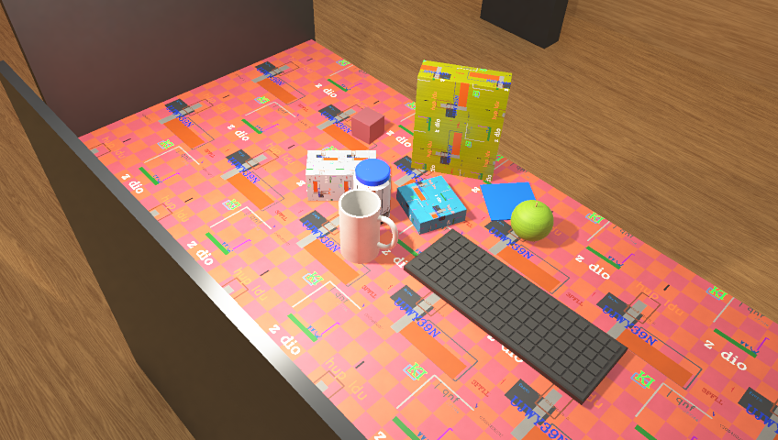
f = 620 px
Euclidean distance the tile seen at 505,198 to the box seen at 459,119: 0.2 m
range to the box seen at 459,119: 1.2 m
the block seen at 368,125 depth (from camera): 1.3 m
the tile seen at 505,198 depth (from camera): 1.2 m
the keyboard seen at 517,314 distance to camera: 1.0 m
